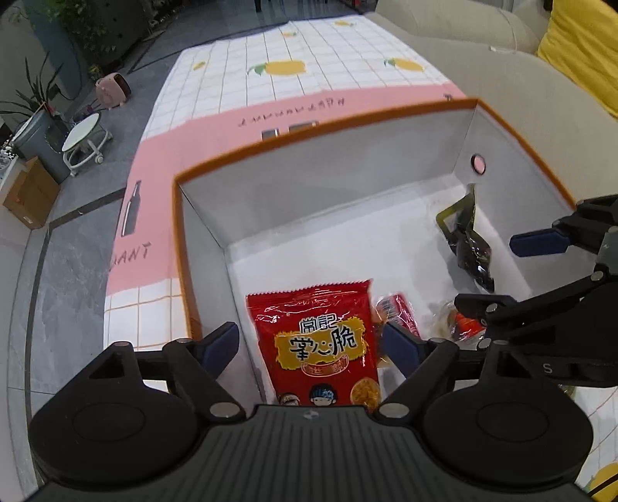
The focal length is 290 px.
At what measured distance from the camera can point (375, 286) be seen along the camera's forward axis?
256mm

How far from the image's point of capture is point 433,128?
0.768 feet

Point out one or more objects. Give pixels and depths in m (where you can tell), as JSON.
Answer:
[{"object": "dark olive snack bag", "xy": [469, 247], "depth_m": 0.202}, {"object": "yellow cushion", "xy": [583, 50]}, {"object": "cardboard carton", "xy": [29, 193]}, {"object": "stool", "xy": [83, 141], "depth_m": 0.964}, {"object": "red snack bag", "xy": [323, 348], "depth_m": 0.187}, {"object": "beige sofa", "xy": [502, 77], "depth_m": 0.434}]

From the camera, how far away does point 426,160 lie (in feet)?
0.894

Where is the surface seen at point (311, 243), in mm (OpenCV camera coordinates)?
(1, -14, 282)

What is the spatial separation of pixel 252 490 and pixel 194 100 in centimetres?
56.8

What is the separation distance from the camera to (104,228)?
0.849 metres

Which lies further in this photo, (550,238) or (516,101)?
(516,101)

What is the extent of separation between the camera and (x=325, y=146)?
0.219m

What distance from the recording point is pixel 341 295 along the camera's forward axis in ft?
0.676

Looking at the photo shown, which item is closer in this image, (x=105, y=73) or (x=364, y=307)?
(x=364, y=307)

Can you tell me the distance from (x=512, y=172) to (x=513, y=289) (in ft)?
0.381

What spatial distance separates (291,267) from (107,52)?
288.5 cm

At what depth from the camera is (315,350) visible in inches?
7.38

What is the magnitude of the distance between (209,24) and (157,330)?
3.102 meters

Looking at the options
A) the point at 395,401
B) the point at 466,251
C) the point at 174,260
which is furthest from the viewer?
the point at 174,260

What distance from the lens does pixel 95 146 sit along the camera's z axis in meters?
1.037

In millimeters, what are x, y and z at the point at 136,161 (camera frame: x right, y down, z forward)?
(-282, -155, 387)
